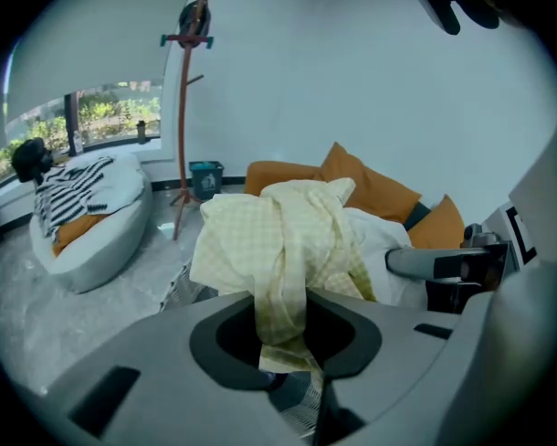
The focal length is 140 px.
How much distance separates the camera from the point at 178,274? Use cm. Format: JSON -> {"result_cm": 23.6}
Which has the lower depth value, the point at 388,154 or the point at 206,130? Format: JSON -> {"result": "point at 388,154"}
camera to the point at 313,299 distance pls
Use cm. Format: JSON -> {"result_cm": 8.3}
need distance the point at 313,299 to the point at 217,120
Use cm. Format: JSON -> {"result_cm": 127.8}
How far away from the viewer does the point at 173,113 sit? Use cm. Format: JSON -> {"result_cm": 70.4}
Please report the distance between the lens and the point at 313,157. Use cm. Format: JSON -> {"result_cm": 111.5}
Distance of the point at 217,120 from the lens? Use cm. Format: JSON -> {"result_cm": 88.1}
